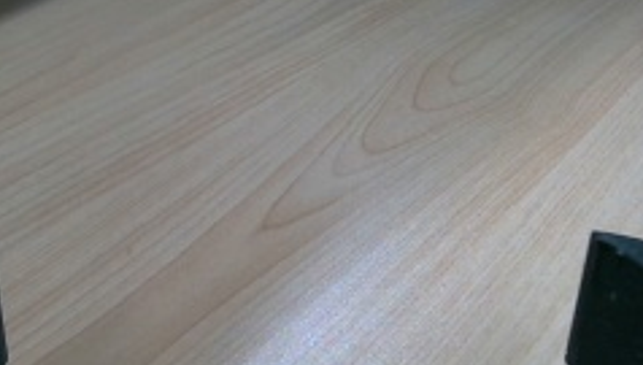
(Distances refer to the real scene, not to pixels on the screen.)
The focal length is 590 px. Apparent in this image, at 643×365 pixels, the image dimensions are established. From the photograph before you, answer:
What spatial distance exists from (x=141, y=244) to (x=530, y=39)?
0.255m

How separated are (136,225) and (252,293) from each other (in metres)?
0.064

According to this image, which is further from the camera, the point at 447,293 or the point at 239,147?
the point at 239,147

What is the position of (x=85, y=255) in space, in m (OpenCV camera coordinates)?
(-0.098, 0.030, 0.232)

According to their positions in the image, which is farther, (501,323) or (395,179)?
(395,179)

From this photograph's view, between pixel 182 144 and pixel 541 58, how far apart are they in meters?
0.204

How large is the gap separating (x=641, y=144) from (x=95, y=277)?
0.250m

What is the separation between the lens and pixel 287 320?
0.214 m

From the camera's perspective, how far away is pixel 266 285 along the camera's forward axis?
0.225 m

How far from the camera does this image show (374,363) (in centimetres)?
20.3

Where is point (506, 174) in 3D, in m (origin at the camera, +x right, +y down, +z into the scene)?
(0.080, -0.003, 0.277)

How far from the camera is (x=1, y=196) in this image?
10.11 inches

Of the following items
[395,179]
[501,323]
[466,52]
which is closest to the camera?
[501,323]

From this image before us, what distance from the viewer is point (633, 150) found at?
291 millimetres

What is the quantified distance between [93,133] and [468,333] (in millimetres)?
204

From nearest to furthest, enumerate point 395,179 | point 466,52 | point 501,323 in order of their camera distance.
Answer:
point 501,323
point 395,179
point 466,52

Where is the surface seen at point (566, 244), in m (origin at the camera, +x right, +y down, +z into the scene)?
(0.094, 0.025, 0.247)

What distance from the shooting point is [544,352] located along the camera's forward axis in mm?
210

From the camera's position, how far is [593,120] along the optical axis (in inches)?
12.14

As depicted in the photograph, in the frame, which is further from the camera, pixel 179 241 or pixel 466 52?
pixel 466 52

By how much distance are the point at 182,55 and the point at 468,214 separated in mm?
197

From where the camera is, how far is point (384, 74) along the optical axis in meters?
0.339

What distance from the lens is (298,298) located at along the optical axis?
0.728 ft
